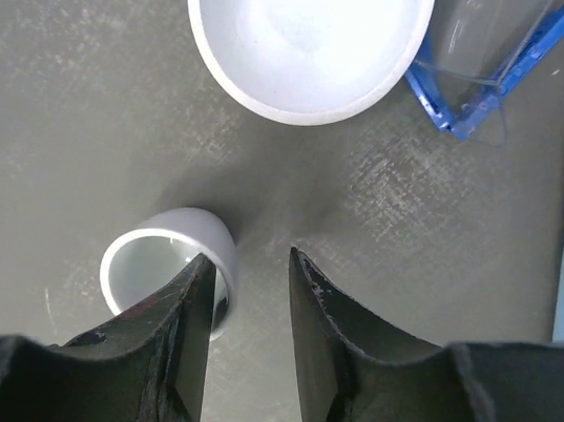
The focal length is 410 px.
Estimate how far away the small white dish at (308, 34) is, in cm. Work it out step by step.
Real span ≈ 6.2 cm
Opposite edges: (194, 37), (422, 37)
Span in the image = 422 − 194 = 228 px
Distance = focal length × real span / span in the image = 410 × 6.2 / 228 = 11.1 cm
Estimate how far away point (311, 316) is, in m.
0.093
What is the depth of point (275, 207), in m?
0.158
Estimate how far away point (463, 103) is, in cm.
13.5
